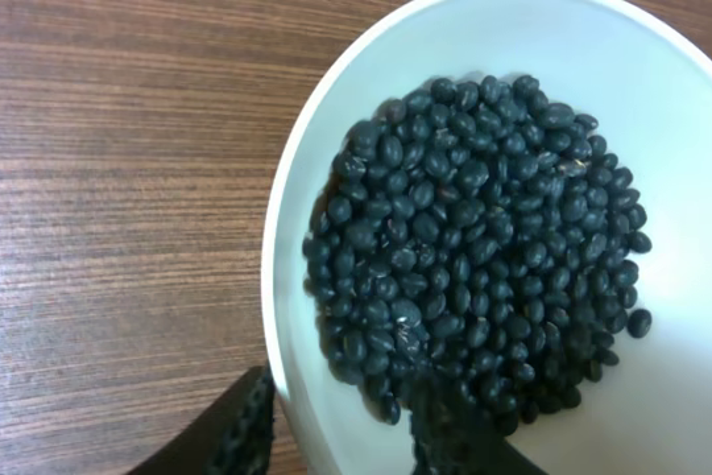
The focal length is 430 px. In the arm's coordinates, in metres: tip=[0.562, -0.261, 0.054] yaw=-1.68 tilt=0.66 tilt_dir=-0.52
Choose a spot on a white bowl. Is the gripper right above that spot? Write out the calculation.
White bowl: at (673, 417)
Spot straight below the gripper: (314, 367)
Gap right in the picture ≈ 0.113 m
Gap up in the picture ≈ -0.017 m
Picture right, in the arm's axes = (cos(yaw), sin(yaw)) = (cos(-1.68), sin(-1.68)) = (-0.109, -0.994)
Picture up, in the arm's axes = (-sin(yaw), cos(yaw)) = (0.994, -0.109)
Move = gap right · picture right + gap up · picture up = 0.113 · (-0.109, -0.994) + (-0.017) · (0.994, -0.109) = (-0.029, -0.110) m
Goal = tip + move = (0.562, -0.261) + (-0.029, -0.110) = (0.533, -0.371) m
Length of the move = √((-0.029)² + (-0.110)²) = 0.114 m
Lined up (within 0.02 m)? 0.114 ≥ 0.02, so no
